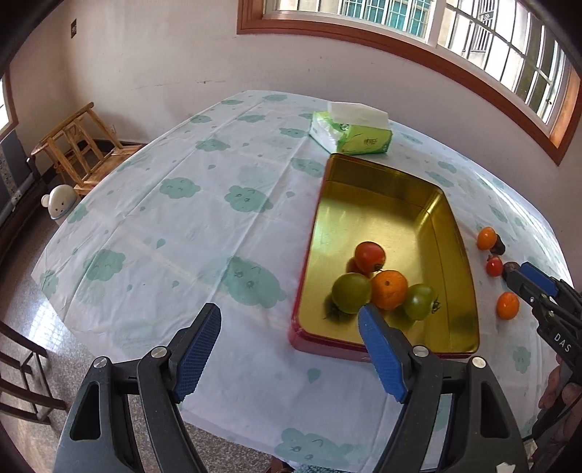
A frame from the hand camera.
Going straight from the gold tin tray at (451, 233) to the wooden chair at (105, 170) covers 135.9 cm.
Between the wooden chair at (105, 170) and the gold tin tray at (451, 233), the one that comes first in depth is the gold tin tray.
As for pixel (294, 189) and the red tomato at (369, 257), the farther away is pixel (294, 189).
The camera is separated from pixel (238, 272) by 21.5 cm.
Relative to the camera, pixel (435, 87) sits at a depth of 52.3 cm.
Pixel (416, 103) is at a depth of 60.5 cm.
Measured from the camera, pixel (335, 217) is 27.0 cm away.
